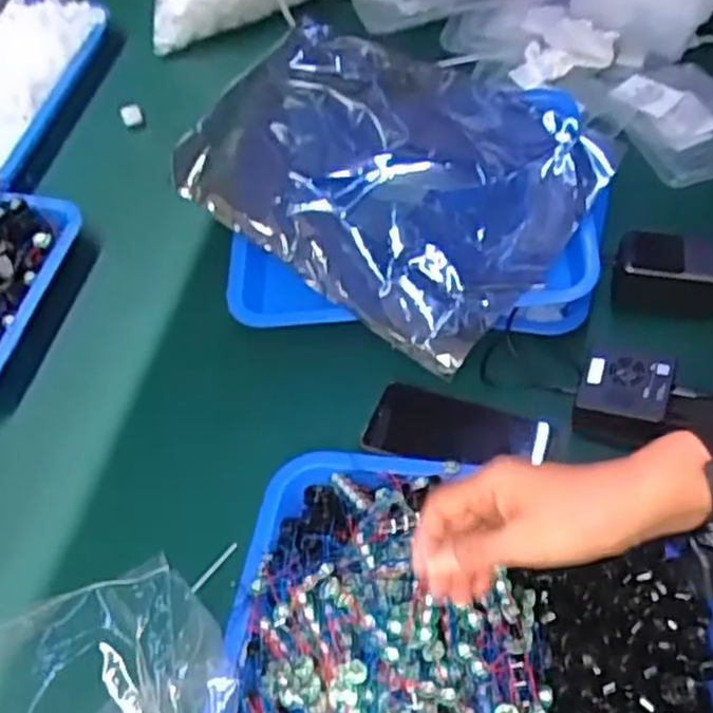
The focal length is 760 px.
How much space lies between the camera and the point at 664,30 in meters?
0.92

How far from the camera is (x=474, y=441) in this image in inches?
27.47

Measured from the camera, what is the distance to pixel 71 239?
83.3 centimetres

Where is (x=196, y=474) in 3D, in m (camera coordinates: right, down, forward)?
(-0.148, 0.121, 0.756)

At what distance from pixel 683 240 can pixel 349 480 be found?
0.39 meters

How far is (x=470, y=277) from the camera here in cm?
69.0

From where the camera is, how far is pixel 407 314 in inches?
26.30

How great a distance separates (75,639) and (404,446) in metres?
0.33

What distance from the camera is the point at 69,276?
873mm

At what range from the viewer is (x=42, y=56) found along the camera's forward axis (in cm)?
99.0

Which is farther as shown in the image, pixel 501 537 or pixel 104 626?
pixel 104 626

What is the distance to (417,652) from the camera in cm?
48.4

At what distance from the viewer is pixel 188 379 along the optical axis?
768mm

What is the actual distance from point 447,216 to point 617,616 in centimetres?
38.9

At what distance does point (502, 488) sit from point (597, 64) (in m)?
0.65

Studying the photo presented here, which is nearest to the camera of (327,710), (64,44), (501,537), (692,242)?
(501,537)

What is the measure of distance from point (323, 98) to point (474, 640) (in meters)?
0.52

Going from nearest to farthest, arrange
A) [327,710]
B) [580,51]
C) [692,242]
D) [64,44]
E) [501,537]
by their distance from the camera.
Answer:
[501,537] → [327,710] → [692,242] → [580,51] → [64,44]

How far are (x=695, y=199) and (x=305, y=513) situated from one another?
1.669 ft

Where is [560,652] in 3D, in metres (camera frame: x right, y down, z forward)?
(0.143, 0.207, 0.492)

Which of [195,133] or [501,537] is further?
[195,133]

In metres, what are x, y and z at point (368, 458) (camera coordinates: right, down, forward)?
(0.013, 0.090, 0.642)

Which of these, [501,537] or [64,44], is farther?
[64,44]
